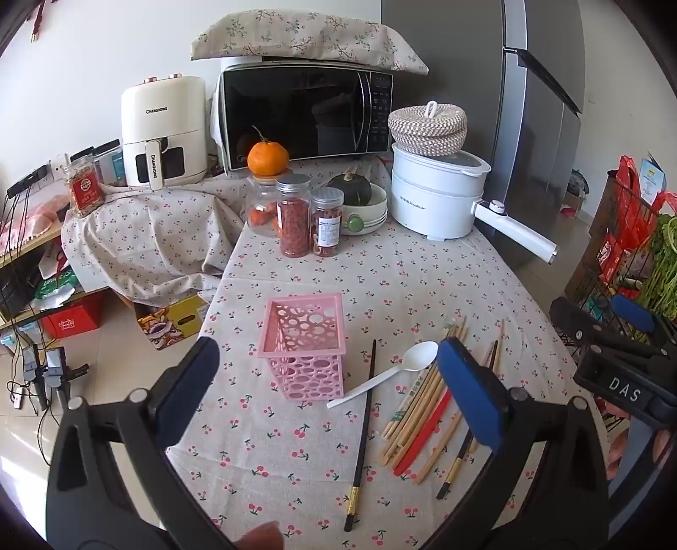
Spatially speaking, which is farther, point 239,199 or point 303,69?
point 239,199

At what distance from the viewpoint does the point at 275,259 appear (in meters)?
0.48

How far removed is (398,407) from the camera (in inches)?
10.28

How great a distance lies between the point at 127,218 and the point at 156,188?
0.373 ft

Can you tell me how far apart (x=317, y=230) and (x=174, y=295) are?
0.46 meters

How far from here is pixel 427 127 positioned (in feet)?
1.31

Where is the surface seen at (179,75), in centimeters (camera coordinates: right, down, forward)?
(-37.4, -48.1, 44.4)

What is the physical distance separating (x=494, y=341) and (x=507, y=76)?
0.62 meters

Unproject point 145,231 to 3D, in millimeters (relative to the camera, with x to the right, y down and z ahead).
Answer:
(-437, -84, 514)

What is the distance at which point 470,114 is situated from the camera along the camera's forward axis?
0.56 m

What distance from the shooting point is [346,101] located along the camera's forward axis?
0.57m

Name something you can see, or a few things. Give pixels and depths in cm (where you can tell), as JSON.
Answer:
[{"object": "red plastic spoon", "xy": [423, 432], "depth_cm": 22.9}, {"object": "cherry-print tablecloth", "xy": [296, 449], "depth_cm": 22.1}, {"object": "microwave", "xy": [305, 114], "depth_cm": 54.9}, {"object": "air fryer", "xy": [163, 131], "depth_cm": 45.5}, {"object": "white plastic spoon", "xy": [387, 372], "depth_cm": 28.8}, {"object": "pink perforated utensil basket", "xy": [304, 345]}]

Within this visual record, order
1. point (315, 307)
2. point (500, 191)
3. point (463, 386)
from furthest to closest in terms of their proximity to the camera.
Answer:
point (500, 191), point (315, 307), point (463, 386)

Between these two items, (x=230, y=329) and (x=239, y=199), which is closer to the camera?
(x=230, y=329)

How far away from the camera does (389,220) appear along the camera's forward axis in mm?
609

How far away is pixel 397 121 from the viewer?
0.44m

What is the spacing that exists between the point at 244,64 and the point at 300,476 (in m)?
0.69

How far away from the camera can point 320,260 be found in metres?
0.48
